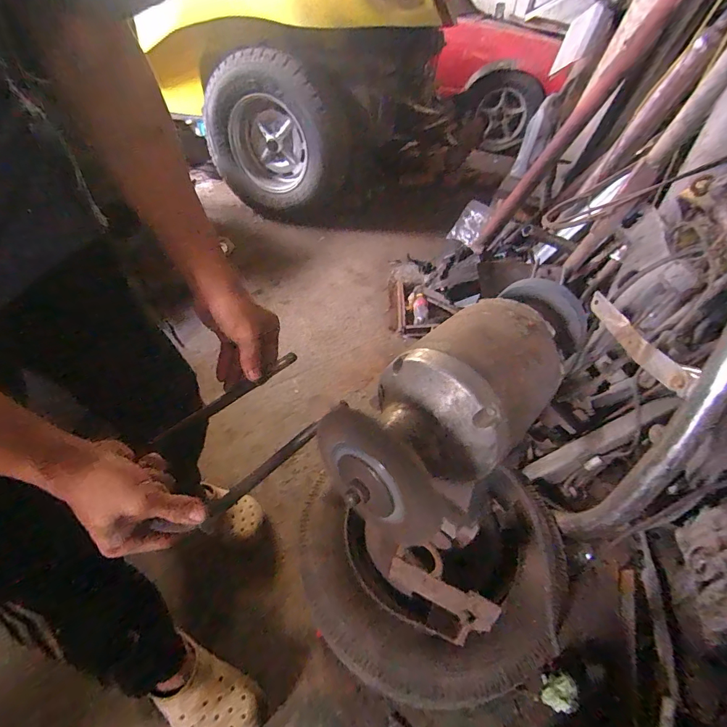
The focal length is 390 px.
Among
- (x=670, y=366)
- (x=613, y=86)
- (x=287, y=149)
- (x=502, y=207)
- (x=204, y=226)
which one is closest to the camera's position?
(x=204, y=226)

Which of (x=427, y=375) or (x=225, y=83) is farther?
(x=225, y=83)

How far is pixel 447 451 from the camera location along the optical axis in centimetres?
38.3

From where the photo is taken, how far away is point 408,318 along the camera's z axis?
5.005 ft

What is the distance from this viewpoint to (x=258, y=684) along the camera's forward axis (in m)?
0.69

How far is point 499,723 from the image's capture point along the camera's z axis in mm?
678

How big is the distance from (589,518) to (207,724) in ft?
2.44

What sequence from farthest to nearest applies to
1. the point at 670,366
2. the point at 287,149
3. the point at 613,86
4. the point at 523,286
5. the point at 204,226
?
the point at 287,149, the point at 613,86, the point at 670,366, the point at 523,286, the point at 204,226

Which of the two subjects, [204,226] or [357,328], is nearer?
[204,226]

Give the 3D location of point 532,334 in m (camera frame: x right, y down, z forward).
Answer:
(0.189, -0.032, 0.436)

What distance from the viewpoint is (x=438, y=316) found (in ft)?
4.85

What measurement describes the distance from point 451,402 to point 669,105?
3.992 ft

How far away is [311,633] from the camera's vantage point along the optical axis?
0.75 metres

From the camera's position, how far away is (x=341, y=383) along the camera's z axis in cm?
128.6

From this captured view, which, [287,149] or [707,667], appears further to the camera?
[287,149]

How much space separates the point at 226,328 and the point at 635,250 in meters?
1.01

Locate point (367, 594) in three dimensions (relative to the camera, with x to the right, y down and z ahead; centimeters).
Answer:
(0.7, 40.5, 68.5)

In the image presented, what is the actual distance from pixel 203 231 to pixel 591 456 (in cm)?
94.1

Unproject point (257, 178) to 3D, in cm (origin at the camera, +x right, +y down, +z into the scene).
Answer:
(-59.6, -104.5, 219.6)

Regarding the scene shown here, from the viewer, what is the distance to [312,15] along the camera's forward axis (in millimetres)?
1685

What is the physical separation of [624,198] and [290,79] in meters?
1.54

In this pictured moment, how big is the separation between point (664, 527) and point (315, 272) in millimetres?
1532

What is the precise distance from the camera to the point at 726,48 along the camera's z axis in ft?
2.72
